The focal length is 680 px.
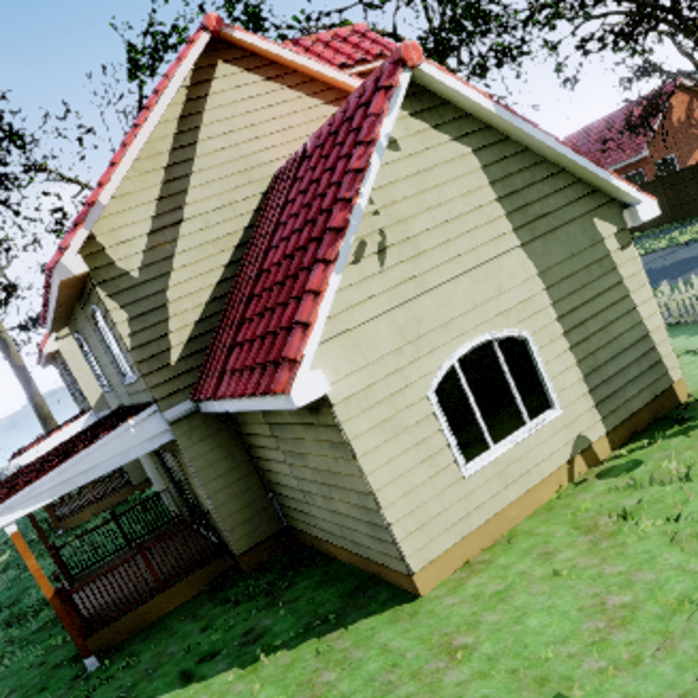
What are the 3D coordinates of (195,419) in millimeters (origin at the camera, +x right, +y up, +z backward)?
(-2762, -1322, -12882)

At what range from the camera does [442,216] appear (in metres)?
9.50

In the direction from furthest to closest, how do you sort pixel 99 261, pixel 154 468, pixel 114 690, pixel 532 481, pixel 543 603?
1. pixel 154 468
2. pixel 99 261
3. pixel 114 690
4. pixel 532 481
5. pixel 543 603

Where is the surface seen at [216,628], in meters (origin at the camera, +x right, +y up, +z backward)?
(-2.08, -4.49, -11.02)

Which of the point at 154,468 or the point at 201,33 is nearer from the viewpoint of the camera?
the point at 201,33

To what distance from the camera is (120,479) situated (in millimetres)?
30065

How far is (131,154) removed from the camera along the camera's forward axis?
12611mm

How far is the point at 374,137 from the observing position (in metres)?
8.83

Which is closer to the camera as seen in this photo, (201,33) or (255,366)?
(255,366)

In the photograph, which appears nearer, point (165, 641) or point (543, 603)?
point (543, 603)

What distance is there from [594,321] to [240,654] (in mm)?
7287

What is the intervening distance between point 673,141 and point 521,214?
124 ft

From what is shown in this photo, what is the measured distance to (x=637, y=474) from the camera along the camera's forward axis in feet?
30.4

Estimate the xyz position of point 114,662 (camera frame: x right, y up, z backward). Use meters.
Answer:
(-3.89, -5.30, -11.74)

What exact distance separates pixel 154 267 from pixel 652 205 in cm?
869

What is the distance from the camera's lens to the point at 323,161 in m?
10.5

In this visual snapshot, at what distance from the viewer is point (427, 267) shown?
9329 millimetres

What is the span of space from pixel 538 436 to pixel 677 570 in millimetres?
3269

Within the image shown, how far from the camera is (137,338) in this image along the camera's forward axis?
1263 cm

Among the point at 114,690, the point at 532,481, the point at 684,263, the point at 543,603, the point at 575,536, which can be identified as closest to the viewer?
the point at 543,603

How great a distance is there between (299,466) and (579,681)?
19.1ft

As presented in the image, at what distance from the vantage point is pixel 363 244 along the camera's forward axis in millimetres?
8983

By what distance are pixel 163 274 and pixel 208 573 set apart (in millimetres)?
5689
